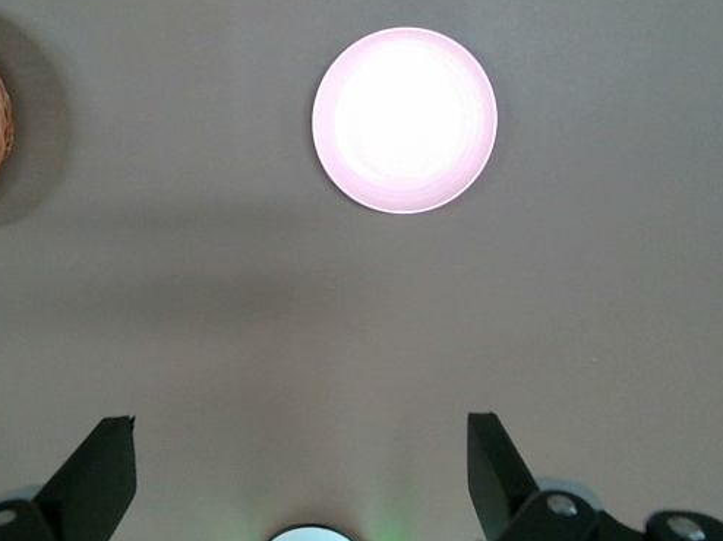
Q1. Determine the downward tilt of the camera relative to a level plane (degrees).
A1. 74°

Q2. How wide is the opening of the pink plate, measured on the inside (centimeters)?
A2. 18.2 cm

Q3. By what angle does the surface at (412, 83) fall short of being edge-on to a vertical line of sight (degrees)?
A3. 90°

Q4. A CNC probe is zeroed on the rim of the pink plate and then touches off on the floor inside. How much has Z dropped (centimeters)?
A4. 1.3 cm

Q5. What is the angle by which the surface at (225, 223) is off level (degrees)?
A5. 0°

